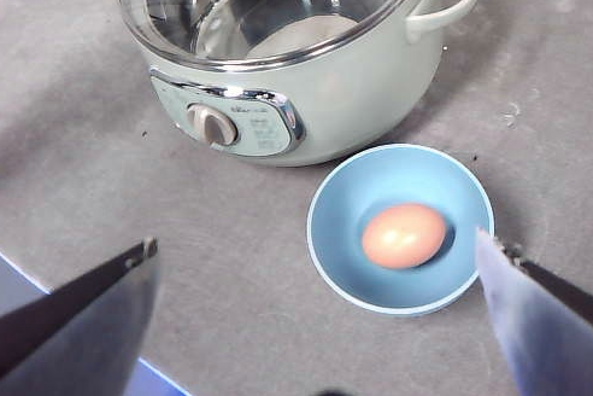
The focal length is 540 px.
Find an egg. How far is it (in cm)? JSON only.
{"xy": [401, 236], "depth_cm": 36.5}
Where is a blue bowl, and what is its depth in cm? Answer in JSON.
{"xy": [339, 272], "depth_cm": 36.3}
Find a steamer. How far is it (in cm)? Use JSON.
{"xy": [339, 91], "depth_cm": 36.5}
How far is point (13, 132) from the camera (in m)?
0.542
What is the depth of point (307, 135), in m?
0.391
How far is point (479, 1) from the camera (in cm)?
52.4
